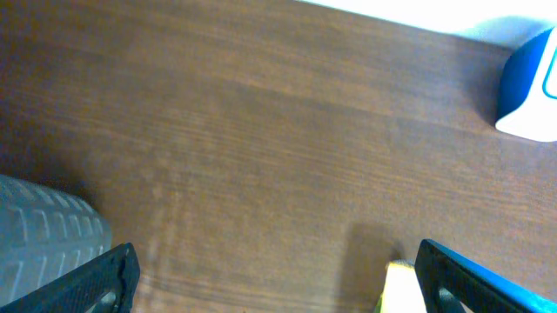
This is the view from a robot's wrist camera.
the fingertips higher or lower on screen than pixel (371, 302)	higher
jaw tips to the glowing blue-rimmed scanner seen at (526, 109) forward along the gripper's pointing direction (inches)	10.6
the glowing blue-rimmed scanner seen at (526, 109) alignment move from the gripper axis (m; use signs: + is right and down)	[+0.308, +0.028]
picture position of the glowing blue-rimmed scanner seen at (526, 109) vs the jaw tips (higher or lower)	higher
